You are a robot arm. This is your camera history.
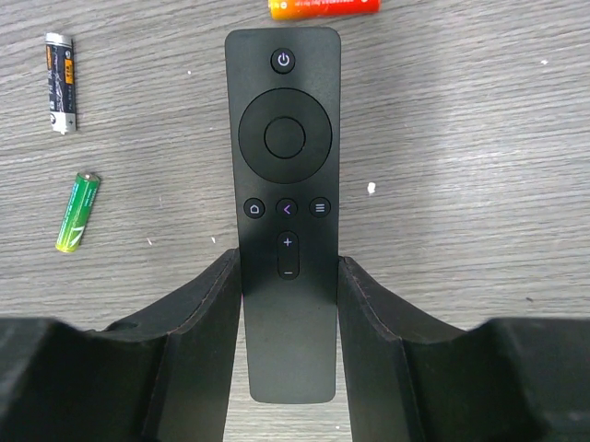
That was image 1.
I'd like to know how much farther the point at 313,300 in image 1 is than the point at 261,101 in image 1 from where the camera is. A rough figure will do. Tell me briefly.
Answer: 2 cm more distance.
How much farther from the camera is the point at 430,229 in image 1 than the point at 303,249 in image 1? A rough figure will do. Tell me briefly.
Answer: 3 cm.
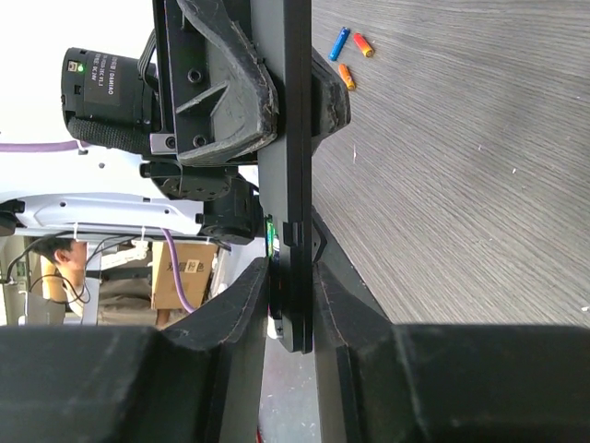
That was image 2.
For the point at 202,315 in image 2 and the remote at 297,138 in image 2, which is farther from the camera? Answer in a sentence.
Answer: I think the remote at 297,138 in image 2.
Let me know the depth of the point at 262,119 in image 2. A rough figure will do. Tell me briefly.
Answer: 10 cm or so.
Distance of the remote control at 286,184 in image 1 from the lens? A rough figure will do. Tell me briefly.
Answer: Roughly 13 cm from the viewpoint.
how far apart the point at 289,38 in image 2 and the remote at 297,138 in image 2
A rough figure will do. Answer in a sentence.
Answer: They're about 3 cm apart.
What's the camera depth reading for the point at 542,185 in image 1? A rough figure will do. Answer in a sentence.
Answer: That's 15 cm.
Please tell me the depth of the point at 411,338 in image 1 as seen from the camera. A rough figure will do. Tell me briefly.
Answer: Roughly 6 cm from the viewpoint.
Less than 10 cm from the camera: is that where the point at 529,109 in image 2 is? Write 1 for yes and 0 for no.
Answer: 0
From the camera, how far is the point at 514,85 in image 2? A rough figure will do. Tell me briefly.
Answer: Maybe 25 cm.
